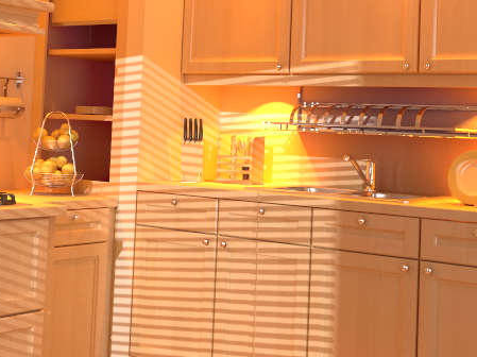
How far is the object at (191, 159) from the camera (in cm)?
431.0
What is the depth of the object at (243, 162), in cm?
434.9
